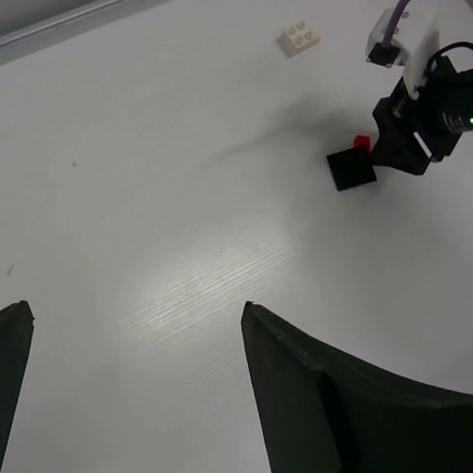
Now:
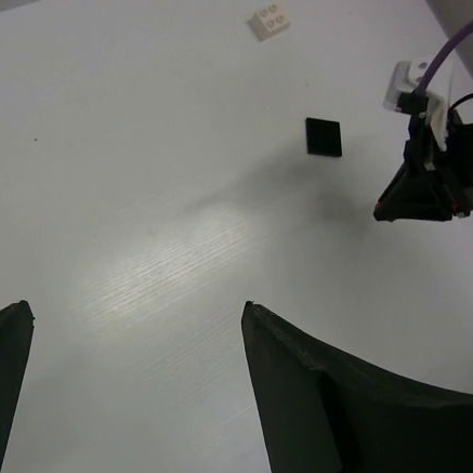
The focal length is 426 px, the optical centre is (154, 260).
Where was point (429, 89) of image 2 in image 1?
moved
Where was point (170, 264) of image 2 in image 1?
[203, 278]
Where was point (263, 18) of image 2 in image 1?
[291, 36]
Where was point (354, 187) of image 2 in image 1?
[391, 197]
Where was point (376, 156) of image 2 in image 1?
hidden
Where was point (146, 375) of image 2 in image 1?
[181, 386]
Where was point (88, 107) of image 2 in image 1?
[122, 131]
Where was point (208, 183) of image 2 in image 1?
[239, 198]
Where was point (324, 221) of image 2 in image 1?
[359, 232]
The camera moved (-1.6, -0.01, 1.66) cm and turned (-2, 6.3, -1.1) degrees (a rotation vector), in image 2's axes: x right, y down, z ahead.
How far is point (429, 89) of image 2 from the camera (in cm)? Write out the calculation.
In image 1: it moved, so can't triangulate
Estimated depth ≈ 35.6 cm
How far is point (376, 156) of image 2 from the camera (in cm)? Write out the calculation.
In image 1: hidden, so can't triangulate
Estimated depth ≈ 55.8 cm
